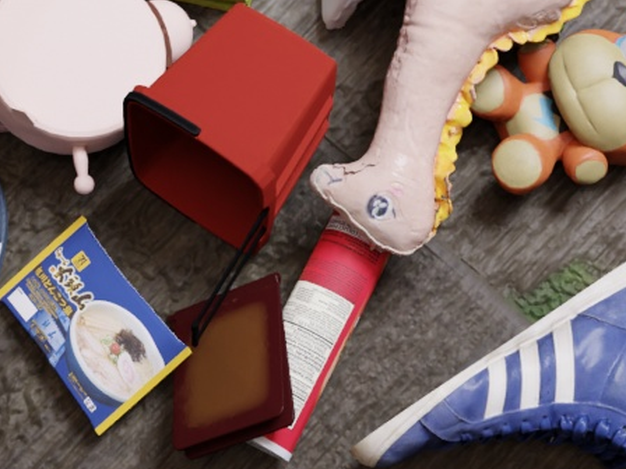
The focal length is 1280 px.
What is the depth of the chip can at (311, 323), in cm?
89.5
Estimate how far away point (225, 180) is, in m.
0.82
